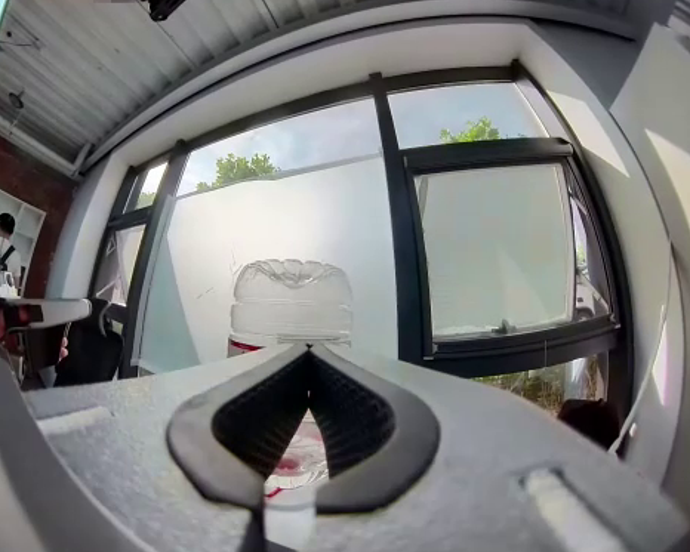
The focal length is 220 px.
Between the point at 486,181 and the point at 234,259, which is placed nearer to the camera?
the point at 486,181

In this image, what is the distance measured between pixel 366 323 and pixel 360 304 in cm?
8.0

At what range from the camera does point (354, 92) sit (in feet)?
3.641

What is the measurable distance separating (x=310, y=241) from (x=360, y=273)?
28.1cm

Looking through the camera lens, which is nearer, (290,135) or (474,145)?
(474,145)

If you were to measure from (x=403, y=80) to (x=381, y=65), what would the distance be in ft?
0.538

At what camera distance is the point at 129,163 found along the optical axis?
154.1 cm

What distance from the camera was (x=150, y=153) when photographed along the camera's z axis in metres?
1.465

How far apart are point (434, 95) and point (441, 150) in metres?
0.522

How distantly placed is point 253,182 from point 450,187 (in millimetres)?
1071

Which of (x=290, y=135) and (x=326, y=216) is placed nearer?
(x=326, y=216)

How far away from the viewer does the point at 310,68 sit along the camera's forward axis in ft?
3.155

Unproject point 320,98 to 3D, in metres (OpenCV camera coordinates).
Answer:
(-0.128, -1.142, 1.156)

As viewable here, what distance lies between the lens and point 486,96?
3.133ft

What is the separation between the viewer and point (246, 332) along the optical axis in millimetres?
350

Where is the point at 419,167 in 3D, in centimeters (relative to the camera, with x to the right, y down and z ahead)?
(33.9, -45.7, 88.8)

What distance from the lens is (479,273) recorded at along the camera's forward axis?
802 mm

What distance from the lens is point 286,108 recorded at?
1.209 m

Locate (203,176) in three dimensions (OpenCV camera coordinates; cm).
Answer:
(-103.7, -70.7, 132.7)

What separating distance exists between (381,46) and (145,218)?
2.094 meters

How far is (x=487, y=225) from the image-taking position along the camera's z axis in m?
0.822
